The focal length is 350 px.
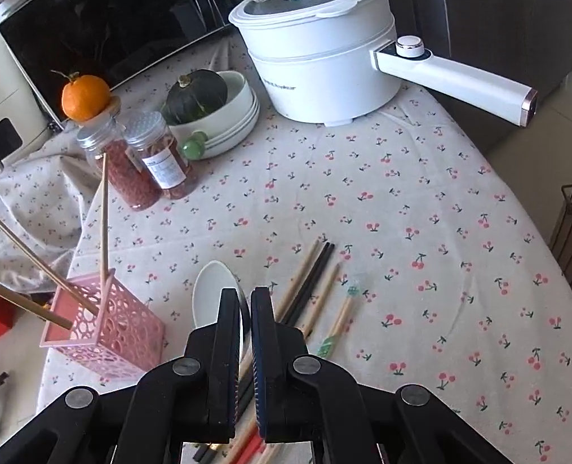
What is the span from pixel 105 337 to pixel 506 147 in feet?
2.991

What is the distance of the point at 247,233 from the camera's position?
405 millimetres

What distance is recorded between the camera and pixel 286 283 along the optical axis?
0.349 metres

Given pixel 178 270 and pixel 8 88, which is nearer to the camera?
pixel 178 270

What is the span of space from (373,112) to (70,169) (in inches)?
22.61

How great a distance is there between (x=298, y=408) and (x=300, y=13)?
394 millimetres

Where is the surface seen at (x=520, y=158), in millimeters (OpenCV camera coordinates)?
(592, -168, 708)

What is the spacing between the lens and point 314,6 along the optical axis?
346 mm

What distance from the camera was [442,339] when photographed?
10.45 inches

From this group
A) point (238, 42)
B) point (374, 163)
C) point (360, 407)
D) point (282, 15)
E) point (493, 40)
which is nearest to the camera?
point (360, 407)

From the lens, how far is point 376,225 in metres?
0.362

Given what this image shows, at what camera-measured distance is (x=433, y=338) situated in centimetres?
26.9

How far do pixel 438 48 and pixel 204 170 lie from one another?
44.4 cm

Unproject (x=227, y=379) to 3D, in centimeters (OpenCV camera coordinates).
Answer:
(-1.3, 3.5, 7.7)

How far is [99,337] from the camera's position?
241mm

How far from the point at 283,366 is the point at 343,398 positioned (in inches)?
0.76

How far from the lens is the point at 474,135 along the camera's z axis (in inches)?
26.12

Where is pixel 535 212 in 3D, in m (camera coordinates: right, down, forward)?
(0.552, -0.033, 0.621)

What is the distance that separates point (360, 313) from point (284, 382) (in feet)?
0.800

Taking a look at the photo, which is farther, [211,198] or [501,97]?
[211,198]

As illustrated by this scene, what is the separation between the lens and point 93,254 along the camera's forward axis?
45.5 centimetres

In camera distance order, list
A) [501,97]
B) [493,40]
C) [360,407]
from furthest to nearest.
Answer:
[493,40] → [501,97] → [360,407]

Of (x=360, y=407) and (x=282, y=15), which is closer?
(x=360, y=407)
